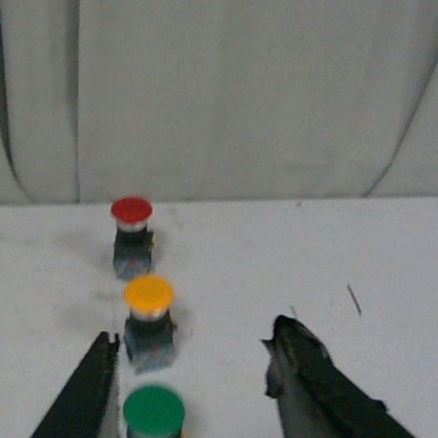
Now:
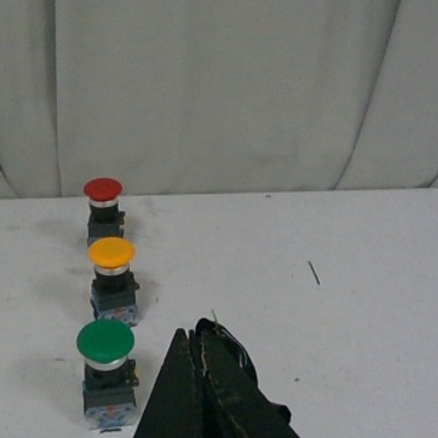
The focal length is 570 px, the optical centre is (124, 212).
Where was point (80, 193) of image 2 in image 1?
[101, 202]
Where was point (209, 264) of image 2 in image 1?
[242, 288]
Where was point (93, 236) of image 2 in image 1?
[120, 260]
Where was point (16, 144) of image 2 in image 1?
[33, 152]
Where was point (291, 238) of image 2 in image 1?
[327, 257]
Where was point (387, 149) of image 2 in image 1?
[428, 157]
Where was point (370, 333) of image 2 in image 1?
[417, 374]
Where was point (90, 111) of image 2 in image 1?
[115, 119]
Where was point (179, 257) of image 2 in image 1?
[210, 279]
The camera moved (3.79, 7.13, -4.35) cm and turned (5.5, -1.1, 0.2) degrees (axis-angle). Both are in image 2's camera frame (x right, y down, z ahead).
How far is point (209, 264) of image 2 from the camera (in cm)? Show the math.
In image 1: (242, 288)
Lens distortion: small
Without the rotation = (242, 288) rotated by (-5.5, 1.1, -0.2) degrees = (256, 345)
Disparity in y = 345 - 264 = 81 px
Pixels from centre = 345 - 212 = 133 px
Depth = (focal length × move down - pixels from centre × move ahead) / disparity = (570 × 7.13 - 133 × (-4.35)) / 81 = (4064.1 - (-578.55)) / 81 = 4642.65 / 81 = 57.3 cm
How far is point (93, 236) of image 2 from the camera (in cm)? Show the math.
In image 1: (120, 260)
Lens distortion: small
Without the rotation = (120, 260) rotated by (-5.5, 1.1, -0.2) degrees = (131, 316)
Disparity in y = 316 - 236 = 80 px
Pixels from centre = 316 - 212 = 104 px
Depth = (focal length × move down - pixels from centre × move ahead) / disparity = (570 × 7.13 - 104 × (-4.35)) / 80 = (4064.1 - (-452.4)) / 80 = 4516.5 / 80 = 56.5 cm
